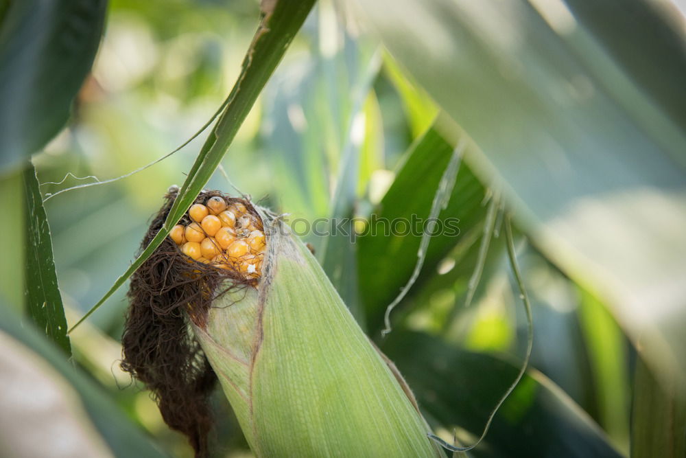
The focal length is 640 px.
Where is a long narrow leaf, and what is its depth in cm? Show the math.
Position in the image: (42, 267)
Endpoints: (28, 164), (68, 353)
Size in pixels = √((68 − 28)² + (353 − 164)²) = 193 px
Real size ≈ 9.0 cm
Depth = focal length × real size ÷ size in pixels = 640 × 9.0 ÷ 193 = 29.8 cm
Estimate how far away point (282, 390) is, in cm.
28.3
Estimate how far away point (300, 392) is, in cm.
28.2
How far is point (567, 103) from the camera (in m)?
0.197
